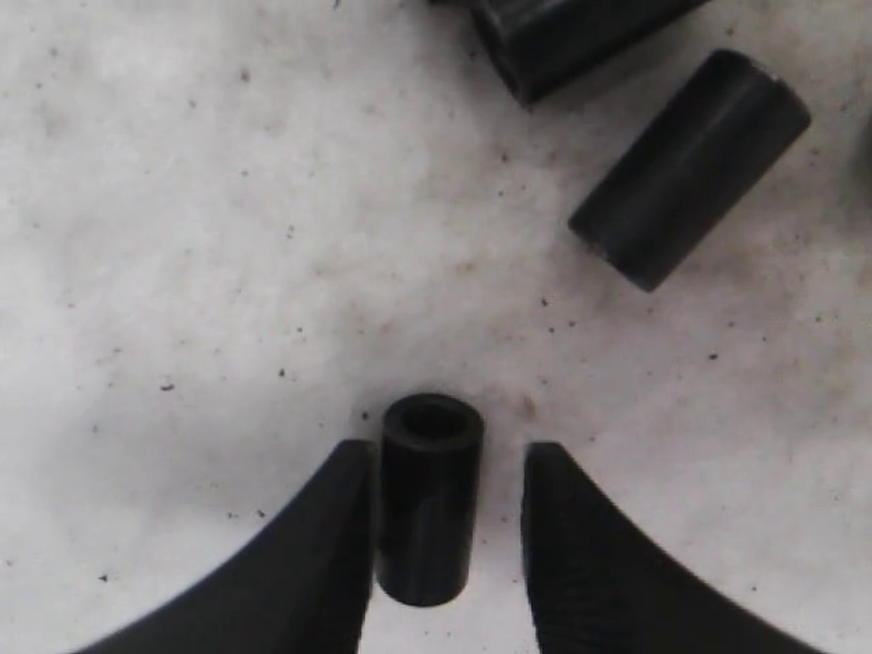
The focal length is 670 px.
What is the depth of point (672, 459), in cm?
13.6
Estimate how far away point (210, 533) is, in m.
0.13
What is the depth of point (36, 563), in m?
0.13
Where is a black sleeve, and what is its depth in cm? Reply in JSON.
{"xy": [429, 497], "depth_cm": 11.0}
